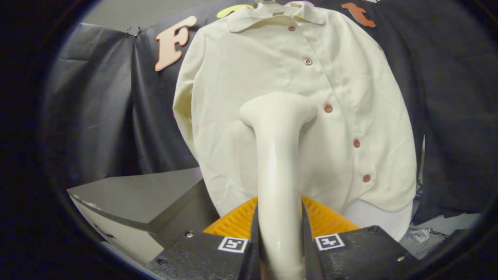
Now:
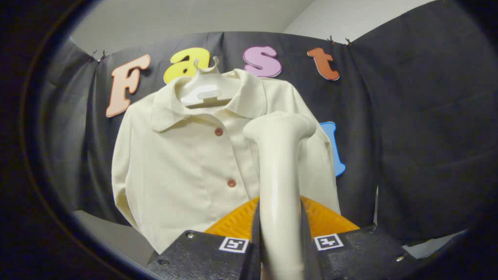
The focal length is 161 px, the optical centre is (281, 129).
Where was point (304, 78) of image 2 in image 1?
hidden
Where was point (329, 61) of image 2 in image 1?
[363, 13]
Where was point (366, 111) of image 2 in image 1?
[406, 55]
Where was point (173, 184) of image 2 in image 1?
[252, 67]
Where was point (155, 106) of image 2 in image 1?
[229, 20]
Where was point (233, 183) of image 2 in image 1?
[310, 63]
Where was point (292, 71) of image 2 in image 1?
hidden
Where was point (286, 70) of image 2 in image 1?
hidden
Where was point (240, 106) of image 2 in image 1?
[306, 16]
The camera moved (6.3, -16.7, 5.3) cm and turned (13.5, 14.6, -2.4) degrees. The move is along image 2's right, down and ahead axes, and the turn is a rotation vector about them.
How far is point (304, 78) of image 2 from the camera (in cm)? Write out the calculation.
In image 1: hidden, so can't triangulate
Depth ≈ 82.1 cm
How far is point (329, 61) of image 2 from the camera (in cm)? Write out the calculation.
In image 1: (363, 13)
Lens distortion: too large to triangulate
Depth ≈ 95.1 cm
